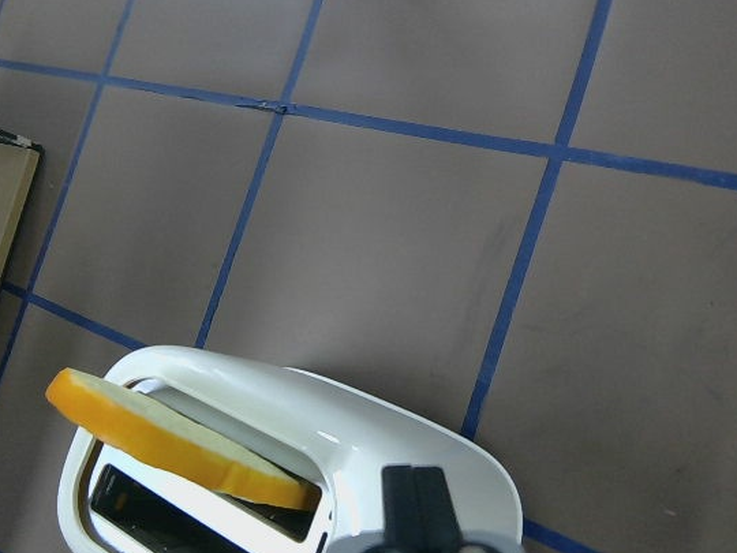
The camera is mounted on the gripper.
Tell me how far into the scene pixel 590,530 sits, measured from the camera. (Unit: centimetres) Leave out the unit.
38.1
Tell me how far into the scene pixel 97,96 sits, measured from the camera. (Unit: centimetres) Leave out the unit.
67.0
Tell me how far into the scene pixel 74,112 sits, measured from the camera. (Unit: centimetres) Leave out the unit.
68.2
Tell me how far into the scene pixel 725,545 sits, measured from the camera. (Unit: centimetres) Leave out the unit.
34.8
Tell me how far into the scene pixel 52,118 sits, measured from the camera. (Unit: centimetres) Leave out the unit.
69.8
